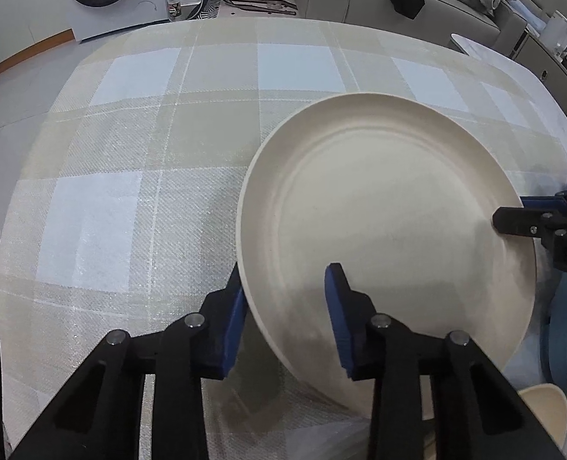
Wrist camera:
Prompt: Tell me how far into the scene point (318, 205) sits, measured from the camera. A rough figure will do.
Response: around 172 mm

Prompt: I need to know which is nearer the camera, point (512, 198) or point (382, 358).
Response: point (382, 358)

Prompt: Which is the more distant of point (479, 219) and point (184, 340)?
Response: point (479, 219)

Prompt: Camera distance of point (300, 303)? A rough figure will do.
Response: around 144 mm

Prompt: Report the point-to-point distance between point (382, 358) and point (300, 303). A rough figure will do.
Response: around 77 mm

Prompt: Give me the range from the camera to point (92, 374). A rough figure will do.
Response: around 55 mm

